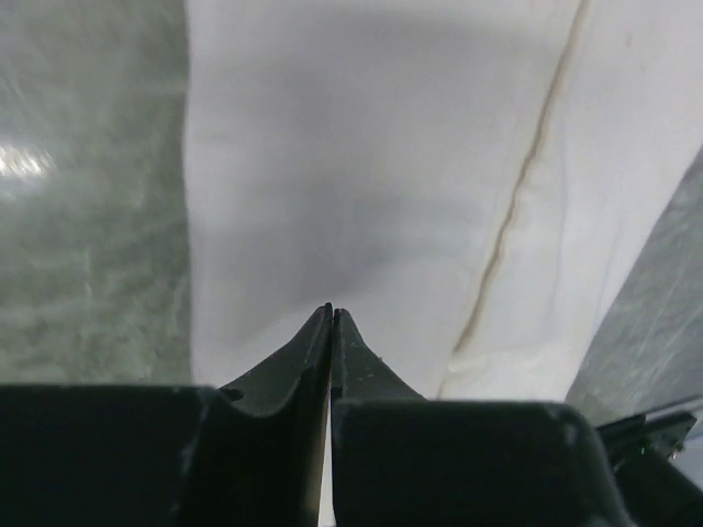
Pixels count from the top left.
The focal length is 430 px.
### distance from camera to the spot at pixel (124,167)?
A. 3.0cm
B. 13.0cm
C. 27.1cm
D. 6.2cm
B

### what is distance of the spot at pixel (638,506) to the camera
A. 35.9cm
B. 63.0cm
A

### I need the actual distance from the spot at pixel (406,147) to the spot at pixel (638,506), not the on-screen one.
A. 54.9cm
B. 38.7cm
B

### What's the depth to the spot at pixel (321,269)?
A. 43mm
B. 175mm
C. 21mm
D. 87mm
B

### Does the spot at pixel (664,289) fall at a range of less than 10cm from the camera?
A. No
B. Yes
A

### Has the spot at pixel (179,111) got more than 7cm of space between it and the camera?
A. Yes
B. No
A

